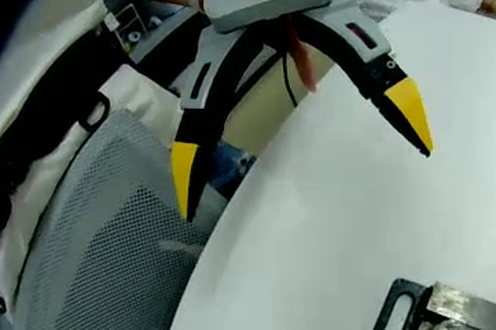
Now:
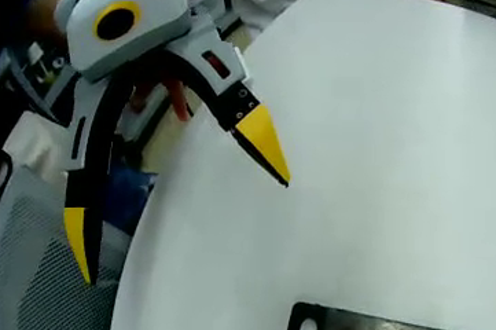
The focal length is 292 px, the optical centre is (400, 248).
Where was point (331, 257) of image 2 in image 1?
[431, 243]
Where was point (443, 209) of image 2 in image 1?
out of view
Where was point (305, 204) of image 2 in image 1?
[410, 194]
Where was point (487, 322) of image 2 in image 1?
out of view
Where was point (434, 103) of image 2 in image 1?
out of view
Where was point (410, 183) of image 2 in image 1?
out of view
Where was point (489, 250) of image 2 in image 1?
out of view
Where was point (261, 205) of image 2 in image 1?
[368, 190]
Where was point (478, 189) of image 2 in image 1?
out of view
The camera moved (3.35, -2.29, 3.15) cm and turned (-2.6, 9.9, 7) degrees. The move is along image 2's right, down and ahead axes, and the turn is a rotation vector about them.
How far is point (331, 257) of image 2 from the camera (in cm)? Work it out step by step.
Same point in image 1: (431, 243)
Lens distortion: small
With the camera's turn undone = (431, 243) rotated by (2.6, -9.9, -7) degrees = (379, 229)
Parallax in x = 379 − 331 = 48 px
Pixels from centre = 379 − 400 = -21 px
Depth = (focal length × move right − pixels from centre × move ahead) / parallax = (292 × 3.35 − (-21) × 3.15) / 48 = (978.2 − (-66.15)) / 48 = 1044.35 / 48 = 21.8 cm
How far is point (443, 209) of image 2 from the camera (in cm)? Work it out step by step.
Same point in image 1: out of view, so can't triangulate
Estimated depth ≈ 23.8 cm
